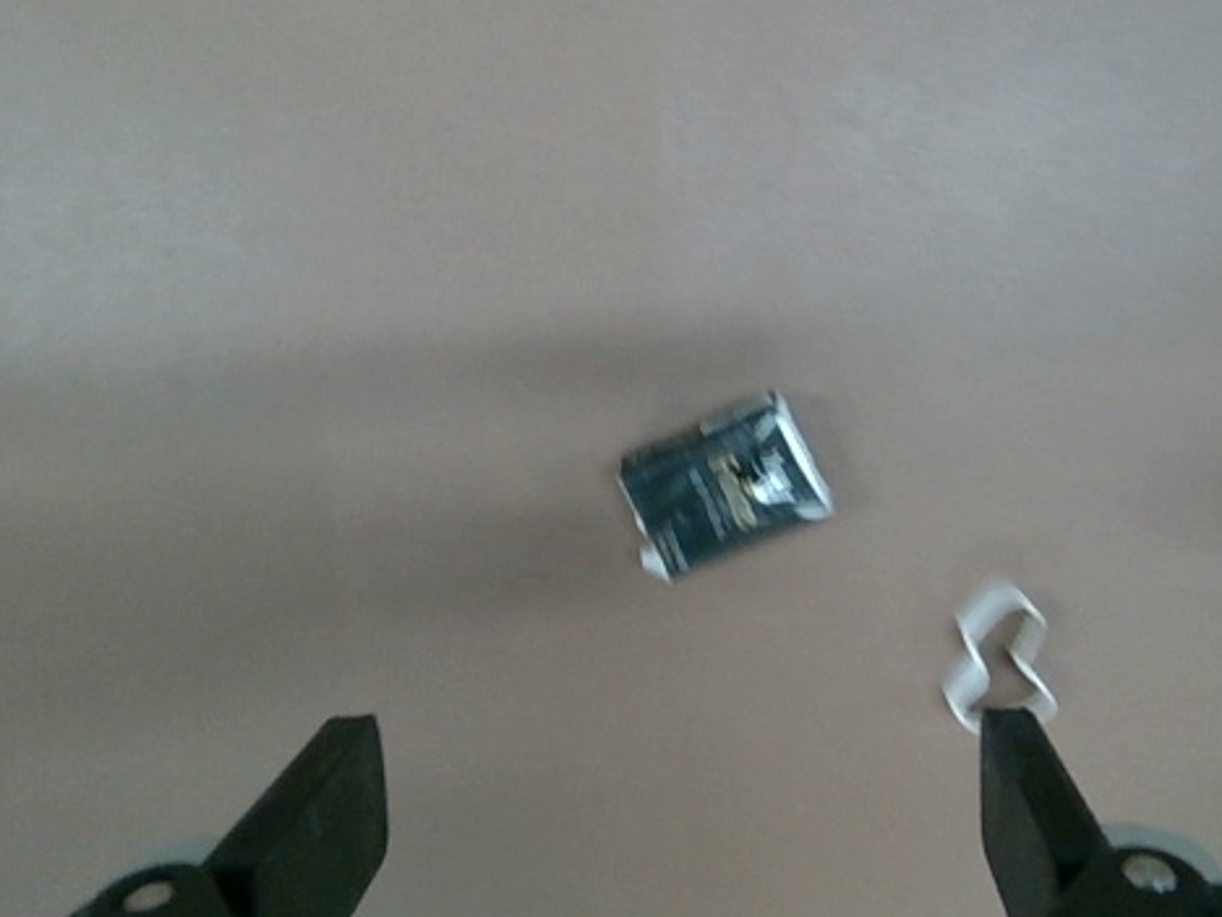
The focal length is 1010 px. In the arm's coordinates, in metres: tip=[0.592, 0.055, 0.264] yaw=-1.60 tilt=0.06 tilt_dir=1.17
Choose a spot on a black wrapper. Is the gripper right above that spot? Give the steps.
Black wrapper: at (724, 489)
Going straight down, the gripper lands at: (752, 451)
Offset right in the image ~ -0.012 m
Offset up in the image ~ -0.015 m
Image right, in the arm's axes = (cos(yaw), sin(yaw)) = (cos(-1.60), sin(-1.60)) = (-0.029, -1.000)
Image up, in the arm's axes = (-sin(yaw), cos(yaw)) = (1.000, -0.029)
Move = offset right * image right + offset up * image up = -0.012 * (-0.029, -1.000) + (-0.015) * (1.000, -0.029) = (-0.015, 0.012) m
Goal = tip + move = (0.592, 0.055) + (-0.015, 0.012) = (0.577, 0.067) m
Length of the move = sqrt((-0.015)**2 + 0.012**2) = 0.019 m
Lined up (within 0.02 m)? 0.019 < 0.02, so yes
